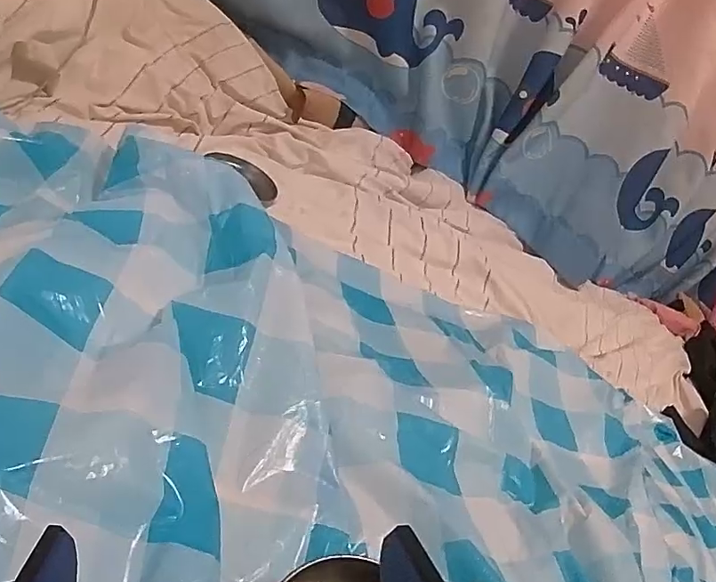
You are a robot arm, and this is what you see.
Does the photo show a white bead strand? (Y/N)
N
Please determine whether the spot at (x=586, y=295) is closer to the camera than the spot at (x=282, y=217). (Y/N)
N
Which object lies further away from the lens, the spot at (x=633, y=192) or the spot at (x=99, y=120)?
spot at (x=633, y=192)
Give the pixel coordinates of the cream quilt.
(x=407, y=217)
Where in the image can you see the whale-print curtain?
(x=390, y=4)
